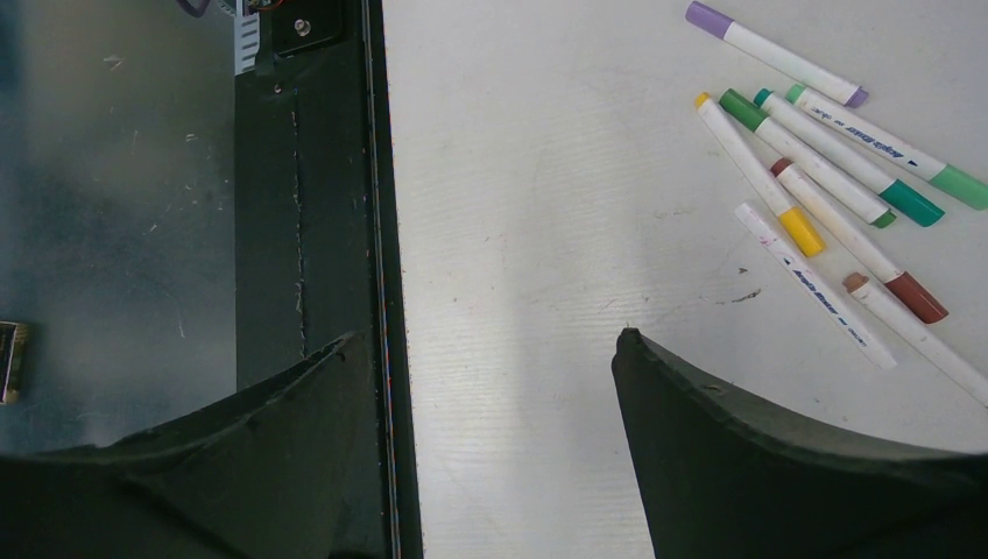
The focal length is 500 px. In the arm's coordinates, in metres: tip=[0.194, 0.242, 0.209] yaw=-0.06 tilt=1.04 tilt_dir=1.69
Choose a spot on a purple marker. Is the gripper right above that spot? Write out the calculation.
Purple marker: pixel (845, 92)
Going straight down, the gripper lands at: (579, 347)
Gap right in the image ≈ 0.164 m
Gap up in the image ≈ 0.149 m
Image right, in the arm's axes = (cos(yaw), sin(yaw)) = (cos(-0.06), sin(-0.06)) = (0.998, -0.060)
Image up, in the arm's axes = (-sin(yaw), cos(yaw)) = (0.060, 0.998)
Move = gap right · image right + gap up · image up = 0.164 · (0.998, -0.060) + 0.149 · (0.060, 0.998) = (0.173, 0.139) m
Target = tip + move = (0.194, 0.242) + (0.173, 0.139) = (0.367, 0.381) m
Length of the move = √(0.173² + 0.139²) = 0.222 m
Lined up (within 0.02 m)? 0.222 ≥ 0.02, so no
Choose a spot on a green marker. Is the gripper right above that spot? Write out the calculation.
Green marker: pixel (852, 195)
Going straight down, the gripper lands at: (579, 347)
Gap right in the image ≈ 0.162 m
Gap up in the image ≈ 0.087 m
Image right, in the arm's axes = (cos(yaw), sin(yaw)) = (cos(-0.06), sin(-0.06)) = (0.998, -0.060)
Image up, in the arm's axes = (-sin(yaw), cos(yaw)) = (0.060, 0.998)
Move = gap right · image right + gap up · image up = 0.162 · (0.998, -0.060) + 0.087 · (0.060, 0.998) = (0.167, 0.077) m
Target = tip + move = (0.194, 0.242) + (0.167, 0.077) = (0.361, 0.319) m
Length of the move = √(0.167² + 0.077²) = 0.184 m
Lined up (within 0.02 m)? 0.184 ≥ 0.02, so no
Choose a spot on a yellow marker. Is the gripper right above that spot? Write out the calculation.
Yellow marker: pixel (794, 220)
Going straight down, the gripper lands at: (579, 347)
Gap right in the image ≈ 0.131 m
Gap up in the image ≈ 0.074 m
Image right, in the arm's axes = (cos(yaw), sin(yaw)) = (cos(-0.06), sin(-0.06)) = (0.998, -0.060)
Image up, in the arm's axes = (-sin(yaw), cos(yaw)) = (0.060, 0.998)
Move = gap right · image right + gap up · image up = 0.131 · (0.998, -0.060) + 0.074 · (0.060, 0.998) = (0.135, 0.066) m
Target = tip + move = (0.194, 0.242) + (0.135, 0.066) = (0.329, 0.308) m
Length of the move = √(0.135² + 0.066²) = 0.150 m
Lined up (within 0.02 m)? 0.150 ≥ 0.02, so no
